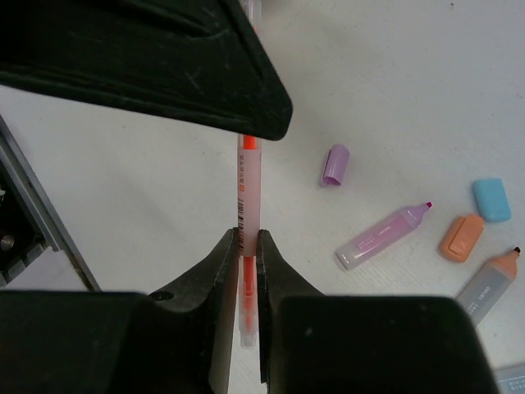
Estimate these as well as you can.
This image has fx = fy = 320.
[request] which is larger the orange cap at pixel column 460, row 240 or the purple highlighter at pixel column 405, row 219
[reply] It'd be the purple highlighter.
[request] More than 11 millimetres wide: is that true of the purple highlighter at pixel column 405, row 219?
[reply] yes
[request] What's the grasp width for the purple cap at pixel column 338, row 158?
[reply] Just about 22 millimetres.
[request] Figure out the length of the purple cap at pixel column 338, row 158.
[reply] Looks like 43 millimetres.
